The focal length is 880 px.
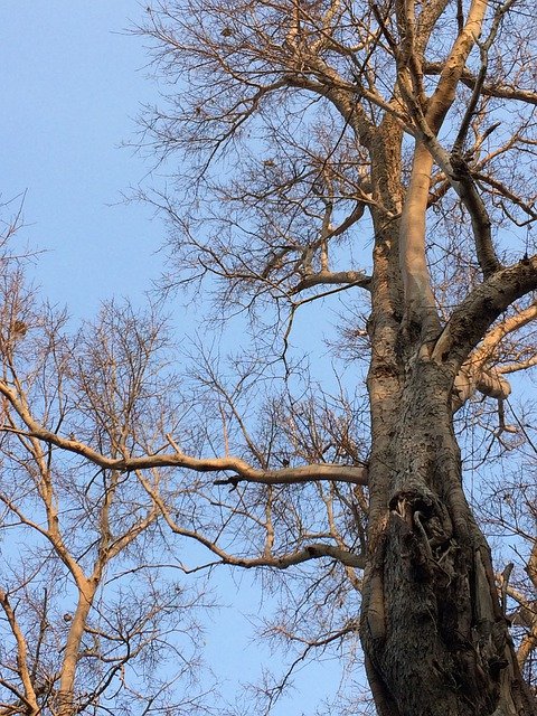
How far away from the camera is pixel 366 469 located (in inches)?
195

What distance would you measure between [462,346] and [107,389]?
4807 millimetres

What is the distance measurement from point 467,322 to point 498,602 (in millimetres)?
1491

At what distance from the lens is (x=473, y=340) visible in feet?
14.8

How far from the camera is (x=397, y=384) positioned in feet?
17.7

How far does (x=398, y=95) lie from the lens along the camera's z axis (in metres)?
6.48

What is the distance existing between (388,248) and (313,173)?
100cm

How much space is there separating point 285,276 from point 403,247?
215cm

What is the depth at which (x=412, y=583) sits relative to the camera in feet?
11.6

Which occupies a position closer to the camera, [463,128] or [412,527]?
[412,527]

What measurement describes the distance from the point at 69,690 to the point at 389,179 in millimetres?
5172

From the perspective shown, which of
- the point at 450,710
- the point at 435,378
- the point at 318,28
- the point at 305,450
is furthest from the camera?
the point at 305,450

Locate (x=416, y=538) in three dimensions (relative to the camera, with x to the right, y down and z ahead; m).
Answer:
(0.60, 0.74, 3.58)

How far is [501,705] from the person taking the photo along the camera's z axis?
3152mm

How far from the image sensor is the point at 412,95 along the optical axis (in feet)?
16.6

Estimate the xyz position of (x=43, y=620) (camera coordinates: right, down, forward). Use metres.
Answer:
(-1.56, 1.82, 6.08)

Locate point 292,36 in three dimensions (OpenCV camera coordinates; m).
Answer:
(0.17, -2.25, 6.14)

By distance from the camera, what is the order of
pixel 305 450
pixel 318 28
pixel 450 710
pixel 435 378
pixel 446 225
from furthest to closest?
pixel 446 225, pixel 305 450, pixel 318 28, pixel 435 378, pixel 450 710

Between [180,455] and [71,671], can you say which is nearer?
[180,455]

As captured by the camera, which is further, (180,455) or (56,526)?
(56,526)

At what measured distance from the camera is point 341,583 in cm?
715

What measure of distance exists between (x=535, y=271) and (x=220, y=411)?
3295mm

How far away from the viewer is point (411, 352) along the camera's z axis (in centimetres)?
499
